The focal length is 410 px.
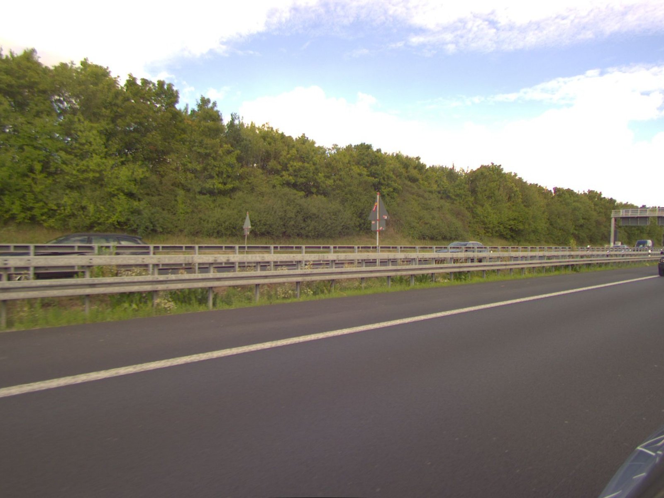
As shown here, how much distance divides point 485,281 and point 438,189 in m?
44.3

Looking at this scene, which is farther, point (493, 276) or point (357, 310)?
point (493, 276)

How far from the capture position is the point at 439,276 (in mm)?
16636

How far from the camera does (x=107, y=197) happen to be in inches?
1067

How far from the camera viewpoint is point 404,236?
48.7 m

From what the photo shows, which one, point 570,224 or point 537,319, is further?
point 570,224

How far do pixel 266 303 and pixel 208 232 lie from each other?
23031 mm

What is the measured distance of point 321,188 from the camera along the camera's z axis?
42461mm

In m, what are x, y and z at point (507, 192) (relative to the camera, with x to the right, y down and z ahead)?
(30.07, -9.36, 71.42)

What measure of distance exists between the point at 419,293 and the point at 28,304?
9581 millimetres

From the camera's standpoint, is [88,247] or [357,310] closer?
[357,310]

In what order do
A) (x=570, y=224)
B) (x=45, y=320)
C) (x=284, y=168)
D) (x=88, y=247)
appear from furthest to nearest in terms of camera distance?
1. (x=570, y=224)
2. (x=284, y=168)
3. (x=88, y=247)
4. (x=45, y=320)

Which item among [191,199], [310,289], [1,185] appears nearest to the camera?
[310,289]

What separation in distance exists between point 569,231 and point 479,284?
244 ft

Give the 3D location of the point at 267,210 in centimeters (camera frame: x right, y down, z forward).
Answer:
(-555, -318, 3487)

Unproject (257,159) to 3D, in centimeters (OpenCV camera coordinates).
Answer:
(-775, -888, 4224)

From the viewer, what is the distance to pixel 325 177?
144 ft

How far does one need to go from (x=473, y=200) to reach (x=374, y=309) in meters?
58.1

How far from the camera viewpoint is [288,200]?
37594mm

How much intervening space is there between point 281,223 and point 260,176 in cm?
585

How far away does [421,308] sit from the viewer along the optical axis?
9446 millimetres

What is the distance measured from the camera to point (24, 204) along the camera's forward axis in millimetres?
24653

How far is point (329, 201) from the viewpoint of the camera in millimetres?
41593
